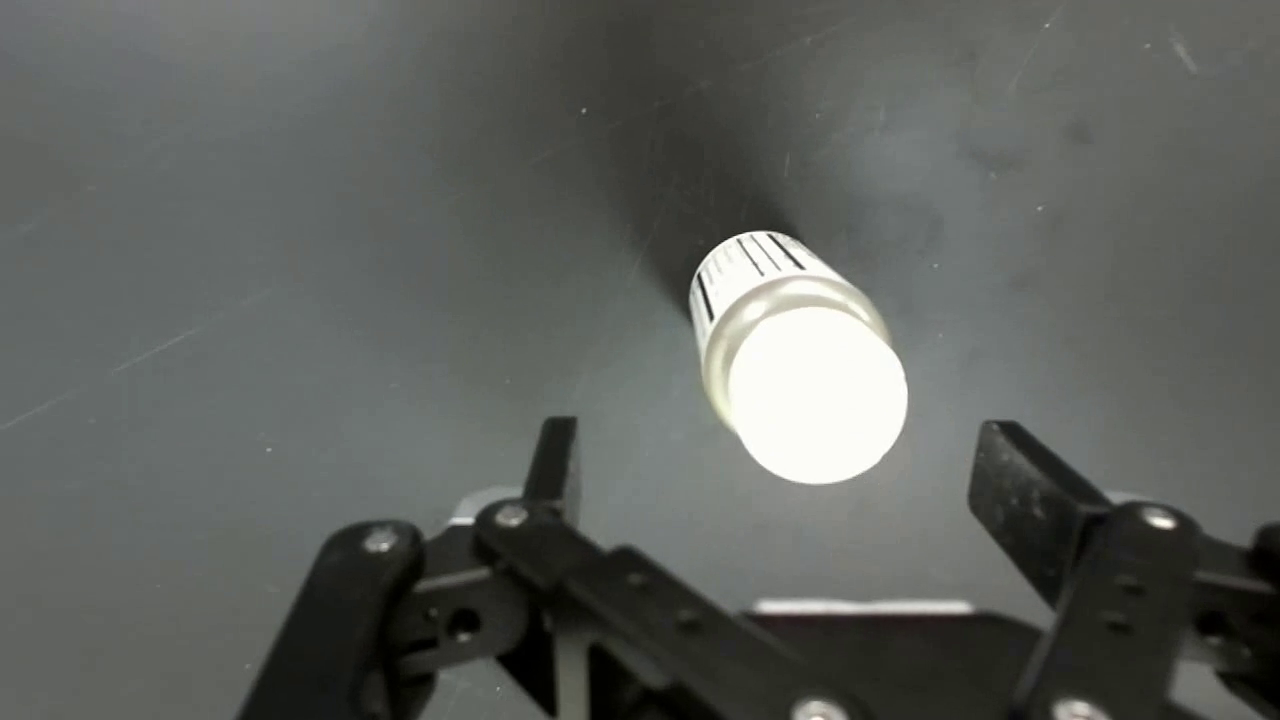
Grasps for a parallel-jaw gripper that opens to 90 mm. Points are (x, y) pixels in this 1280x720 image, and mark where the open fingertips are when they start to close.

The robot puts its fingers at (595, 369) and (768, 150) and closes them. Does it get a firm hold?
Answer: No

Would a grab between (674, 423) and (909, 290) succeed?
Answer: Yes

